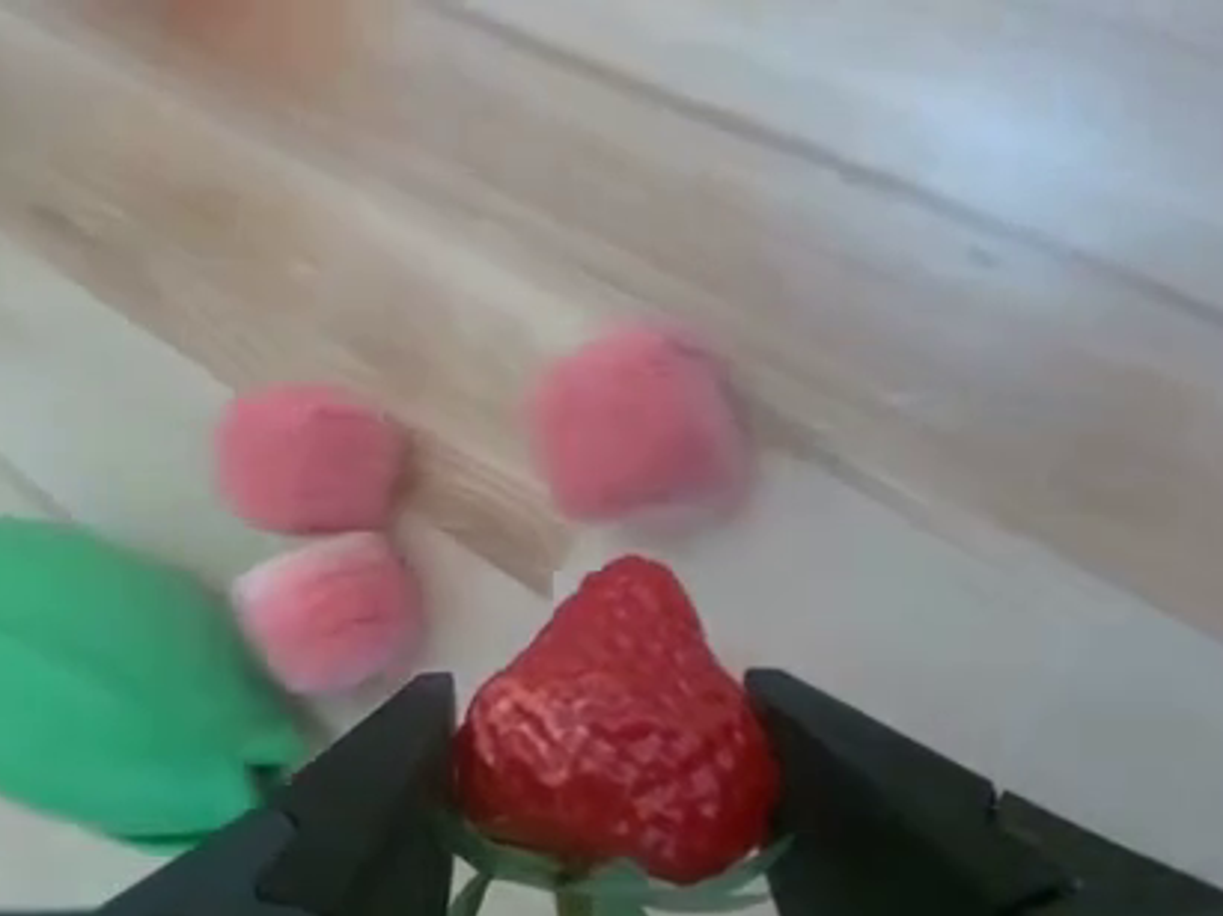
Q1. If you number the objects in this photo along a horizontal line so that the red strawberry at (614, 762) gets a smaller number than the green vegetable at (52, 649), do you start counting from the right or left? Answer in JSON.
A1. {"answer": "right"}

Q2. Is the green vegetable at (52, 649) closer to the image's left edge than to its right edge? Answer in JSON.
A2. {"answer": "yes"}

